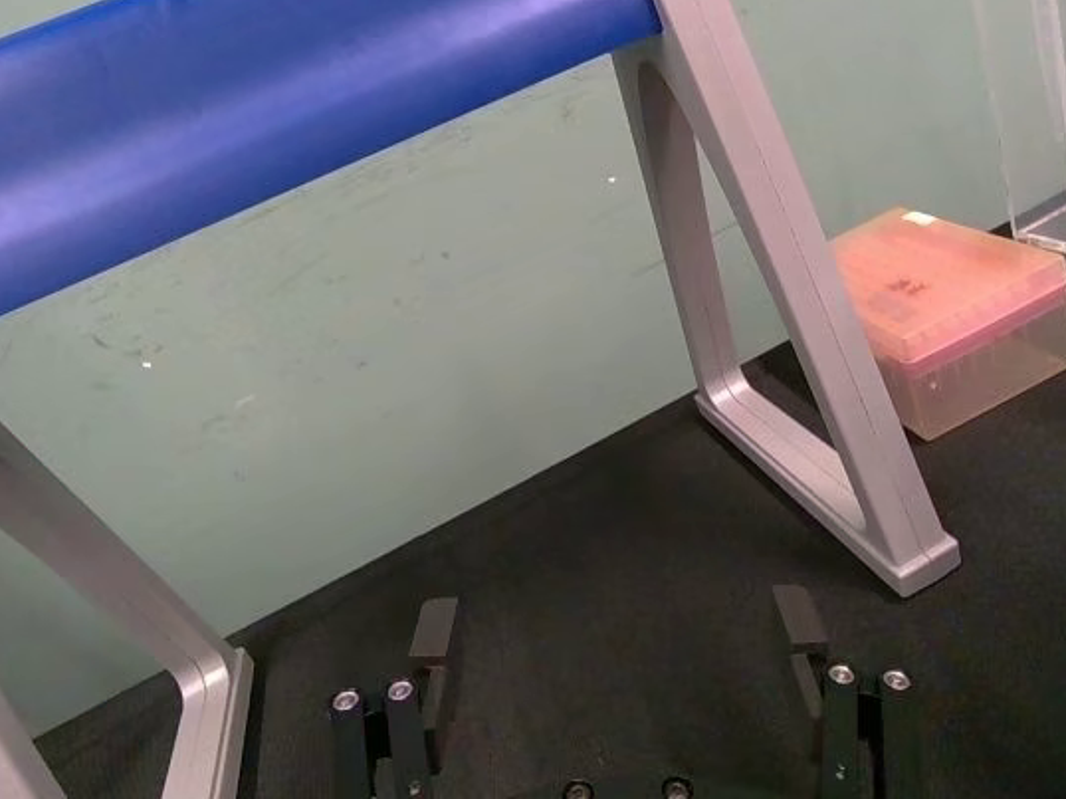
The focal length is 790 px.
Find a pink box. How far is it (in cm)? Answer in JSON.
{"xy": [958, 312], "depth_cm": 29.6}
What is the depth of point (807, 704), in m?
0.138
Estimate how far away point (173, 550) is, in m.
0.679
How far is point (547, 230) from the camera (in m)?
0.666
